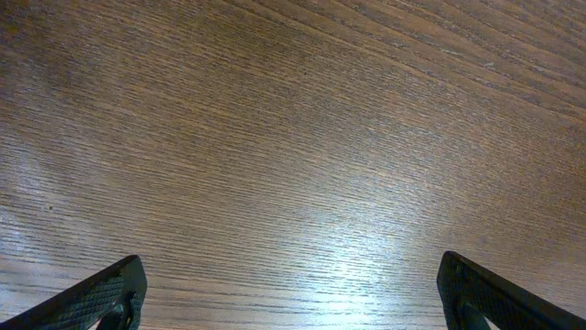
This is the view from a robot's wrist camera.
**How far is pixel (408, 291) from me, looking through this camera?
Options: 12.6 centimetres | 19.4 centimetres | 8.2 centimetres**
19.4 centimetres

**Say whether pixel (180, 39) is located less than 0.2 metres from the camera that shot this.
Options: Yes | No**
Yes

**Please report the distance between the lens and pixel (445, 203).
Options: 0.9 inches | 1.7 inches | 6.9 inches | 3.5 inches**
6.9 inches

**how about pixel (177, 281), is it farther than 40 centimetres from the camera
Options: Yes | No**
No

